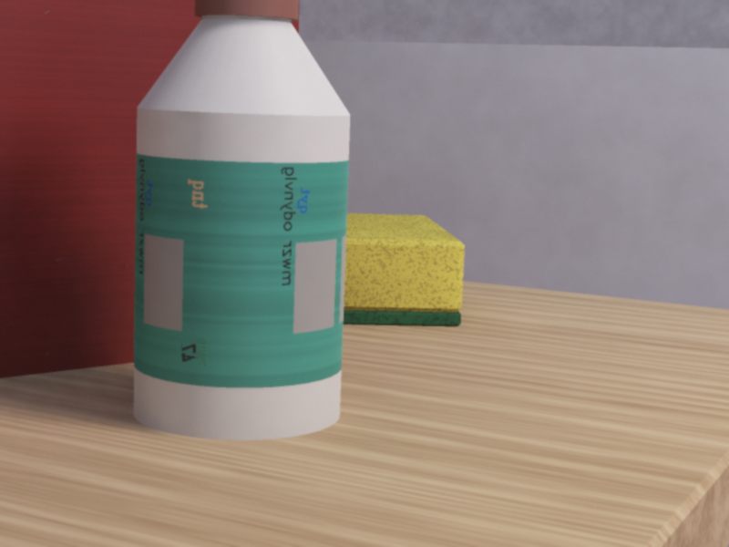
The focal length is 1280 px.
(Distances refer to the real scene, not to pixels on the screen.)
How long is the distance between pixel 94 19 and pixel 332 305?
0.444 ft

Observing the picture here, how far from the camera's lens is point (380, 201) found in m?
0.967

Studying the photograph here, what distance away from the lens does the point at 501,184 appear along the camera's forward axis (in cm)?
92.2

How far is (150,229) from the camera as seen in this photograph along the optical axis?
361 mm

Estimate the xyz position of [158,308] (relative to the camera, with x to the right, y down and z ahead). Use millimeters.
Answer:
(-58, 10, 361)

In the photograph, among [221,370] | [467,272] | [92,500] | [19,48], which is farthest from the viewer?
[467,272]

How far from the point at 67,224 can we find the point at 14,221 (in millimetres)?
19

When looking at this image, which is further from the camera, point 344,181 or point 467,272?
point 467,272

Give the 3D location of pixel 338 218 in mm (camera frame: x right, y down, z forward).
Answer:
(-7, -16, 369)

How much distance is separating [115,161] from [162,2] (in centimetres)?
5.7

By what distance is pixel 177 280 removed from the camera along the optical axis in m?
0.356

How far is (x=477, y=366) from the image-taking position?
466 mm

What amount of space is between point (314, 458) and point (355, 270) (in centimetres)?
19.9

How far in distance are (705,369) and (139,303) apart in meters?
0.221

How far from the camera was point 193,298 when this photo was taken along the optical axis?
354 mm

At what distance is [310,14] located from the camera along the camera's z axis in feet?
10.208

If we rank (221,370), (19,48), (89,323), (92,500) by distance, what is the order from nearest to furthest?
(92,500) → (221,370) → (19,48) → (89,323)

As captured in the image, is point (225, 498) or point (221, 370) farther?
point (221, 370)

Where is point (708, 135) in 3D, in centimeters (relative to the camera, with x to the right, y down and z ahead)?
(22.9, -9.2, 85.2)

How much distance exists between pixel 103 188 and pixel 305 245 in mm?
108

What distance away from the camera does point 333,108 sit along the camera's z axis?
1.189ft

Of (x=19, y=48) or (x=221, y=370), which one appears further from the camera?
(x=19, y=48)

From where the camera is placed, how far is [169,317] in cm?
35.8
